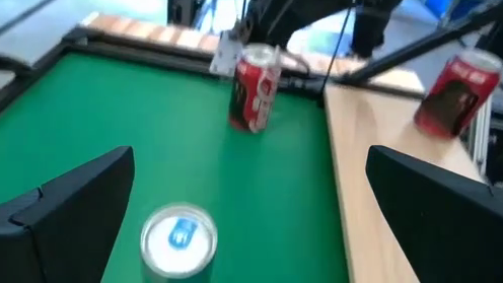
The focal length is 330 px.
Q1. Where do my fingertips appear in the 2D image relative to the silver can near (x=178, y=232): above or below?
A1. above

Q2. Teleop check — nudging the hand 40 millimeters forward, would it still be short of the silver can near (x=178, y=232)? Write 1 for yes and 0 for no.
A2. 1

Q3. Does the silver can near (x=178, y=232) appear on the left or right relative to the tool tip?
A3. left

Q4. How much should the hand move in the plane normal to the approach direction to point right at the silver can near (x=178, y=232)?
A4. 39 millimeters to the left, 104 millimeters down

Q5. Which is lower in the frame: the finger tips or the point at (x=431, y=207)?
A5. the point at (x=431, y=207)

